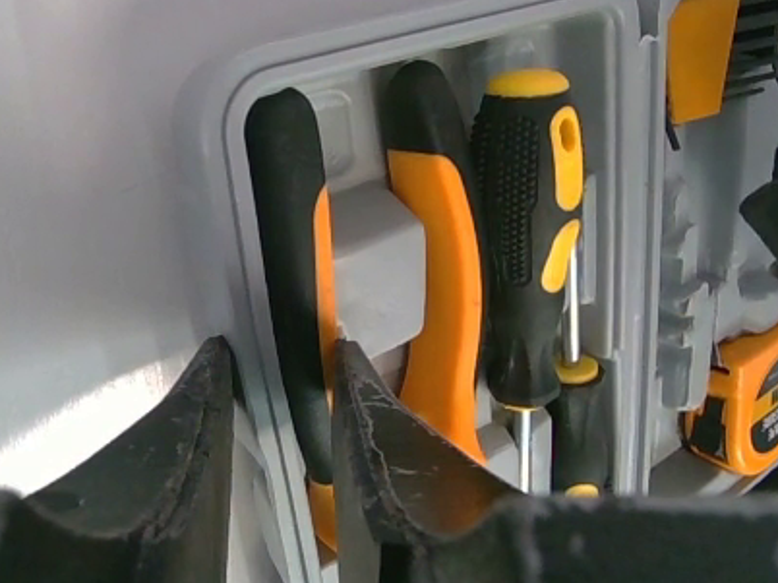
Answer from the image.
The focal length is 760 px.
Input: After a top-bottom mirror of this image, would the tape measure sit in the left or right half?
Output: Right
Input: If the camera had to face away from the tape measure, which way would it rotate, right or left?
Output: Left
